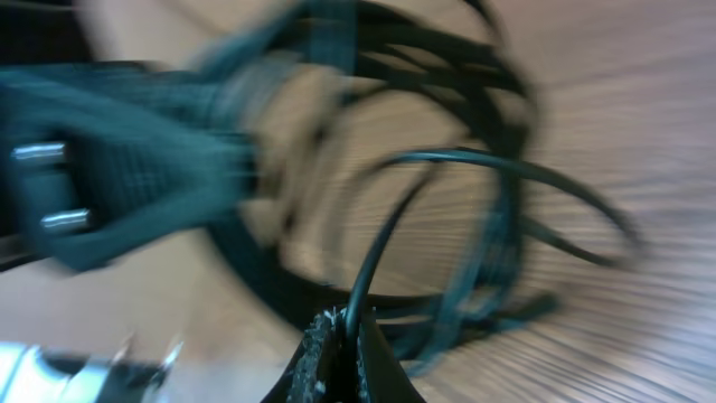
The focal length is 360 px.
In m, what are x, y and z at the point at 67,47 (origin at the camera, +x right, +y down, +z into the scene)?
(-0.108, -0.057, 0.135)

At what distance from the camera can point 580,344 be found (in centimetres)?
24.2

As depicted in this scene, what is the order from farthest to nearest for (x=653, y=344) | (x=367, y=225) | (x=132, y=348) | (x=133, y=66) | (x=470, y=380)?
1. (x=132, y=348)
2. (x=367, y=225)
3. (x=470, y=380)
4. (x=653, y=344)
5. (x=133, y=66)

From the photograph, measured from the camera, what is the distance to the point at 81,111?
0.320ft

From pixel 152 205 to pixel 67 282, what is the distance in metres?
0.83

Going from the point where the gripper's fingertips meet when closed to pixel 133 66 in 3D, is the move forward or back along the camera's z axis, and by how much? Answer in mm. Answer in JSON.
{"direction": "forward", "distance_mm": 28}

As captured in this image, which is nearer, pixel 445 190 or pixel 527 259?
pixel 527 259

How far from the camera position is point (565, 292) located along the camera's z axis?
0.26 meters

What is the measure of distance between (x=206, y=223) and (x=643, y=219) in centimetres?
27.3

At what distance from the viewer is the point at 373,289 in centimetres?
41.3

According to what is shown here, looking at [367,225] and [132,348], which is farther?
[132,348]

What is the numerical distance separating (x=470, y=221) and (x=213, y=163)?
296 mm

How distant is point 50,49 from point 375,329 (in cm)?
15.1

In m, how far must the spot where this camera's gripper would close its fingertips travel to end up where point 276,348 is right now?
0.48

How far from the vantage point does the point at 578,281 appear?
0.26 metres

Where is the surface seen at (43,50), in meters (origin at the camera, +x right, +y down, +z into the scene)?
(-0.113, -0.054, 0.130)

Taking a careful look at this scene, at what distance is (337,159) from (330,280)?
0.670ft

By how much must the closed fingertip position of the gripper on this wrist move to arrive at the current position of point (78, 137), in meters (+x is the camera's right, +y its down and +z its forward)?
(-0.078, -0.053, 0.007)

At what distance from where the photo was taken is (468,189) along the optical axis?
36.2cm

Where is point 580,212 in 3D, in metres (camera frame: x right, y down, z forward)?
(0.170, 0.009, 0.273)

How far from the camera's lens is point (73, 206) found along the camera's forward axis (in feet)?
0.36

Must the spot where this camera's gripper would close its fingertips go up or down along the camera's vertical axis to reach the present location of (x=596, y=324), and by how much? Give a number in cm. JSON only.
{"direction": "down", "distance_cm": 4.8}

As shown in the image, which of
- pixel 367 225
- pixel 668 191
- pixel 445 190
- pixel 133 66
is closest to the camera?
pixel 133 66

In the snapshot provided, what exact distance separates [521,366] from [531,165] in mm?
166

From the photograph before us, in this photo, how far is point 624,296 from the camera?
233 millimetres

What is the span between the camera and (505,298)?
0.29 m
